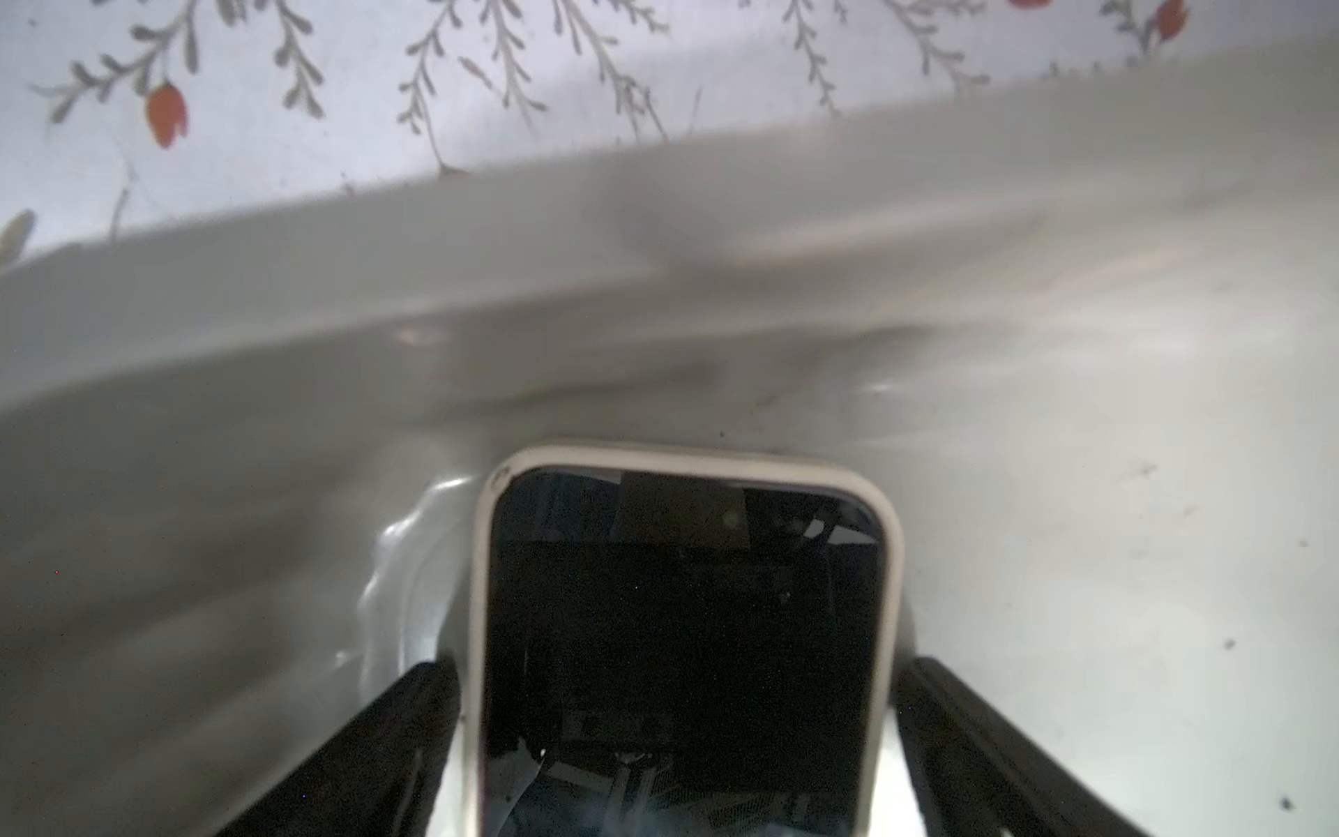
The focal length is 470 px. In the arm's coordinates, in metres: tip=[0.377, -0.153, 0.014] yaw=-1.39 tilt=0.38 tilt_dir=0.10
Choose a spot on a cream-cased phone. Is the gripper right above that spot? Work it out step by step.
Cream-cased phone: pixel (681, 652)
Where the gripper would land: (668, 683)
Gap right in the picture ≈ 0.002 m
Gap up in the picture ≈ 0.009 m
Picture right, in the arm's axes = (cos(yaw), sin(yaw)) = (cos(-1.39), sin(-1.39)) = (0.180, -0.984)
Picture up, in the arm's axes = (-sin(yaw), cos(yaw)) = (0.984, 0.180)
Move = gap right × picture right + gap up × picture up = 0.002 × (0.180, -0.984) + 0.009 × (0.984, 0.180) = (0.009, 0.000) m
Goal = tip + move = (0.377, -0.153) + (0.009, 0.000) = (0.386, -0.153) m
Distance to move = √(0.009² + 0.000²) = 0.009 m
Lined up (within 0.02 m)? 0.009 < 0.02, so yes
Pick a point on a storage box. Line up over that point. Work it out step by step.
Storage box: pixel (507, 290)
Where the gripper would land: (668, 683)
Gap right in the picture ≈ -0.031 m
Gap up in the picture ≈ 0.074 m
Picture right, in the arm's axes = (cos(yaw), sin(yaw)) = (cos(-1.39), sin(-1.39)) = (0.180, -0.984)
Picture up, in the arm's axes = (-sin(yaw), cos(yaw)) = (0.984, 0.180)
Move = gap right × picture right + gap up × picture up = -0.031 × (0.180, -0.984) + 0.074 × (0.984, 0.180) = (0.067, 0.044) m
Goal = tip + move = (0.377, -0.153) + (0.067, 0.044) = (0.444, -0.109) m
Distance to move = √(0.067² + 0.044²) = 0.080 m
Lined up before moving (within 0.02 m)? 0.080 ≥ 0.02, so no
